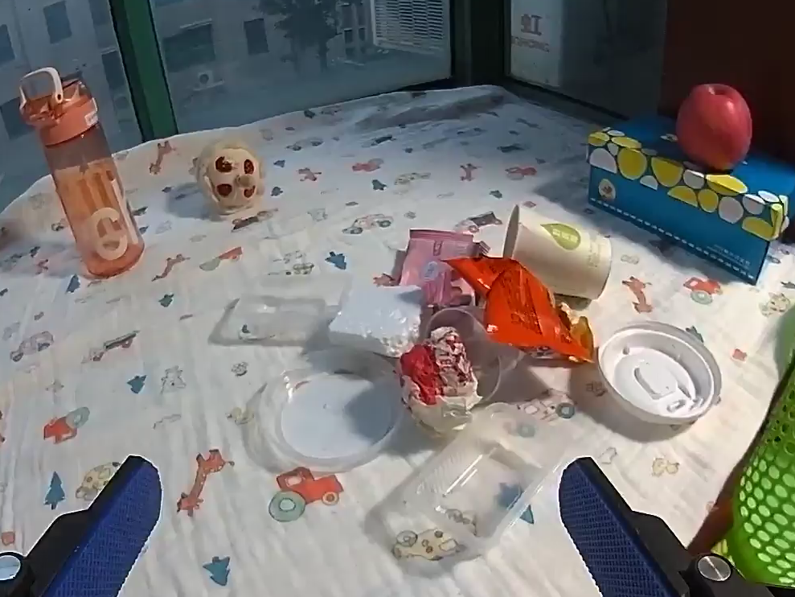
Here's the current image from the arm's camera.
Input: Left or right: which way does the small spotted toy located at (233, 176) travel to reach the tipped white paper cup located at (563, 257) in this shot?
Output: right
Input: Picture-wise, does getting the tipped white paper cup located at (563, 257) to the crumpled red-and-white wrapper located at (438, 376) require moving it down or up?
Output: down
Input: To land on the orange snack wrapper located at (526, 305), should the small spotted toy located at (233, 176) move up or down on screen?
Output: down
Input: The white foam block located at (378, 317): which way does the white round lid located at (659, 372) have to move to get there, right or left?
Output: left
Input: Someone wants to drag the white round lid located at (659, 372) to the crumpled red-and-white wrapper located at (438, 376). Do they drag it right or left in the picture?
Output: left
